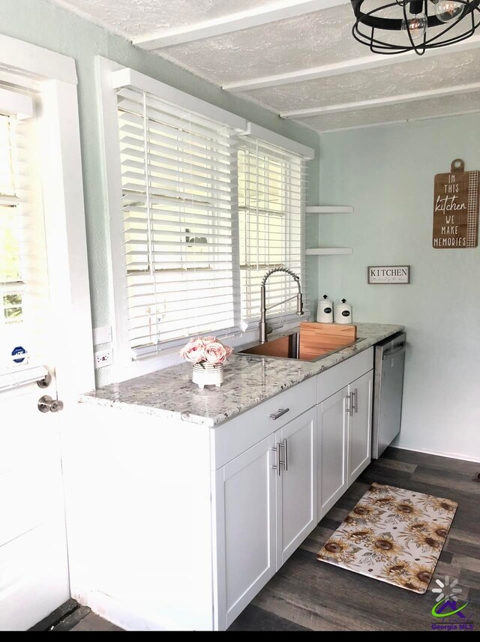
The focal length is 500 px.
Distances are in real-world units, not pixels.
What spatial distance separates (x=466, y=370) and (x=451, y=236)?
941 mm

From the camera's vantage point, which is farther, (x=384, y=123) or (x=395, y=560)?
(x=384, y=123)

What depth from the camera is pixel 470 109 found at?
10.6 ft

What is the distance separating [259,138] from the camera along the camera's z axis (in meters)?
3.00

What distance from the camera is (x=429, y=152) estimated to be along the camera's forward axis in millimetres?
3480

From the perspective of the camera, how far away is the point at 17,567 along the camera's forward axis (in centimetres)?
185

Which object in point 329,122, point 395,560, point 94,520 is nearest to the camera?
point 94,520

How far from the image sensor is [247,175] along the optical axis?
2988 millimetres

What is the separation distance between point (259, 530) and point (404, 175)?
8.90 feet

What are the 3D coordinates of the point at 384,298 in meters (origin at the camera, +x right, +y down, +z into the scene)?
(1.09, -0.17, 3.75)

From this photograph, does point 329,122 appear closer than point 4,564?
No

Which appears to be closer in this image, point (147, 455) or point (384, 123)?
point (147, 455)

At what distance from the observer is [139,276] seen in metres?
2.21

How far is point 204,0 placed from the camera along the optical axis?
1.82 meters

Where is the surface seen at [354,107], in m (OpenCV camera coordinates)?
(0.72, -1.34, 3.11)

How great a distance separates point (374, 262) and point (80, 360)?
8.26 feet

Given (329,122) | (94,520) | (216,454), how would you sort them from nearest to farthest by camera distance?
(216,454)
(94,520)
(329,122)

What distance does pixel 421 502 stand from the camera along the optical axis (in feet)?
9.64

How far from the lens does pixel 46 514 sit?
196 centimetres

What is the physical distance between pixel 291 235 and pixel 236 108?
991 mm

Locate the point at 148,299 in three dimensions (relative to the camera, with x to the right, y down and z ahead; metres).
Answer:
(-0.42, -0.10, 2.30)

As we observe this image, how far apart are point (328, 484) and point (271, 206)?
69.6 inches

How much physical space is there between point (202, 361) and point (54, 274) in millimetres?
671
